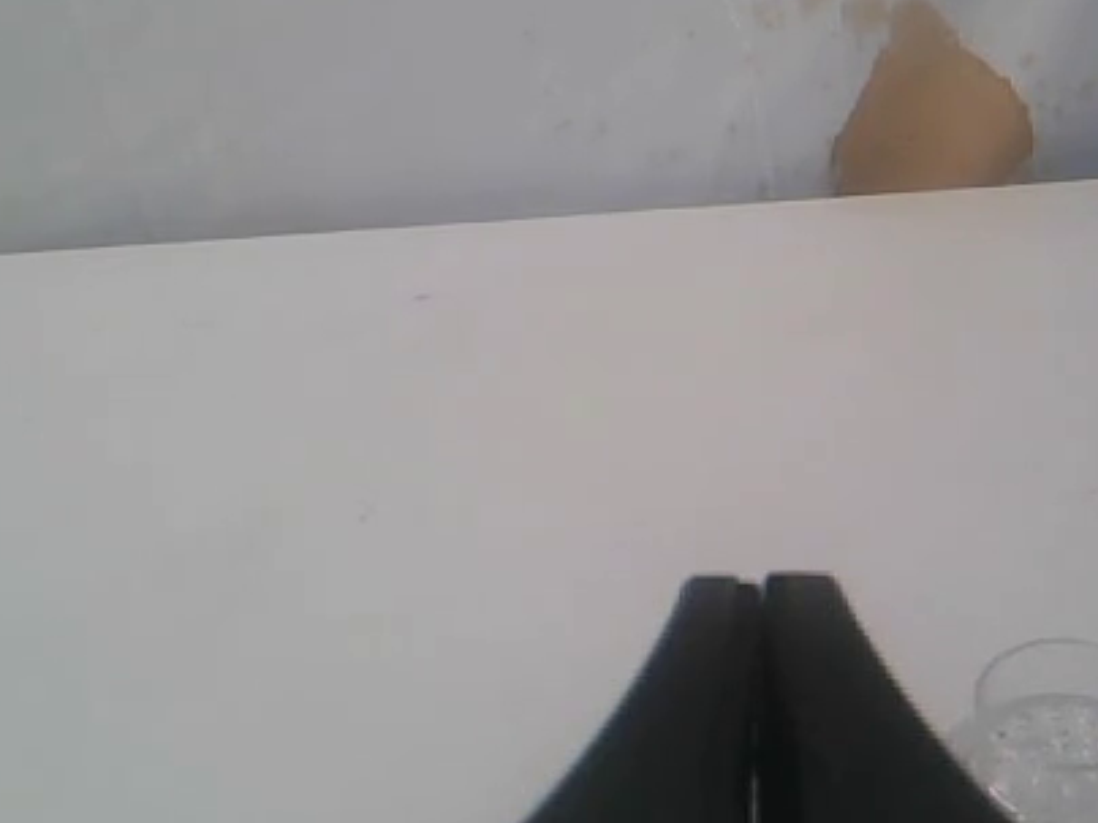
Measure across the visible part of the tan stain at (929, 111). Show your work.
Actual span ≈ 10.4 cm
Opposite edges: (922, 0), (935, 190)
Apparent span = √((935 - 922)² + (190 - 0)²) = 190 px
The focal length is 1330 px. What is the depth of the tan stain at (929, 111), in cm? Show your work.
Distance = focal length · actual span / apparent span = 1330 · 10.4 / 190 = 72.8 cm
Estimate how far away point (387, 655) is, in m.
0.418
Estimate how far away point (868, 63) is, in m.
0.683
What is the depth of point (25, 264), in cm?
72.3
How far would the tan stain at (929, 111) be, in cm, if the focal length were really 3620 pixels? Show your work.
Distance = focal length · actual span / apparent span = 3620 · 10.4 / 190 = 198.1 cm
